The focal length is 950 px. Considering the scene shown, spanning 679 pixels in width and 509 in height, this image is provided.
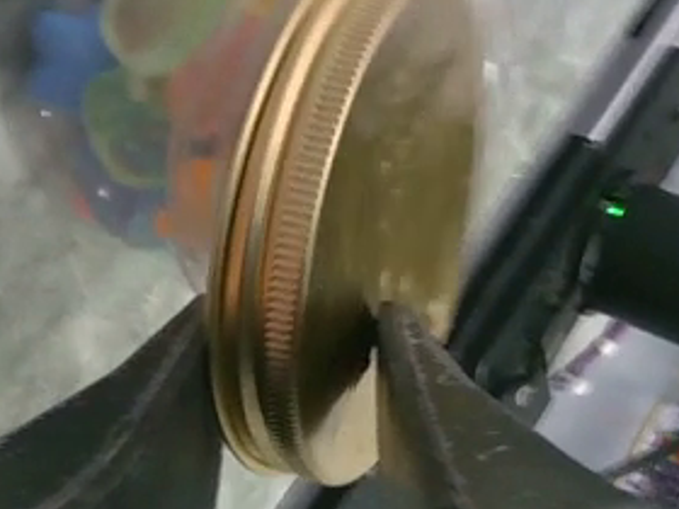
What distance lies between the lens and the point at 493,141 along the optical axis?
34.4cm

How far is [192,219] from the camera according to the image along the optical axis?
142 mm

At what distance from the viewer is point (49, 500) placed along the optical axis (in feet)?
0.237

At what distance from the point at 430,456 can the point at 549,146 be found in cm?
31.5

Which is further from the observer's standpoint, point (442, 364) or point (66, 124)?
point (66, 124)

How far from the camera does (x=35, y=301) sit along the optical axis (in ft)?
0.666

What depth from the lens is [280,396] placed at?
12.2cm

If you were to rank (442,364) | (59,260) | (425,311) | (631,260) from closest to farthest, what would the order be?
(442,364), (425,311), (59,260), (631,260)

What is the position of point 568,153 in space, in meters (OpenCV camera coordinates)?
(0.097, -0.043, 0.402)

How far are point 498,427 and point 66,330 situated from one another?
142 millimetres

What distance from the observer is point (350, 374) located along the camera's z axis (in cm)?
13.8

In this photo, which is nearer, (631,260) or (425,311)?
(425,311)

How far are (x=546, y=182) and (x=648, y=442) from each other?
0.362 metres

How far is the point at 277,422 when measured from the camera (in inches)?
4.91

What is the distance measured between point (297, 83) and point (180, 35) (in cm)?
3.6

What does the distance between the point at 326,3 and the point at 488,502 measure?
0.076 meters

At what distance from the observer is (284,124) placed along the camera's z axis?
118 millimetres

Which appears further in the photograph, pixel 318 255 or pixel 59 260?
pixel 59 260

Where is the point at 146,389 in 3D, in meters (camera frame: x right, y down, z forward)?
(-0.021, 0.014, 0.102)

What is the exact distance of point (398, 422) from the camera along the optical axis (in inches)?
3.85

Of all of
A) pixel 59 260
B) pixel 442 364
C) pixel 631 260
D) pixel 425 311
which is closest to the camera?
pixel 442 364

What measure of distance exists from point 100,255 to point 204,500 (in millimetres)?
107

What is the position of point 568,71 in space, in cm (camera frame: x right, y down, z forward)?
(9.1, -7.3, 37.4)
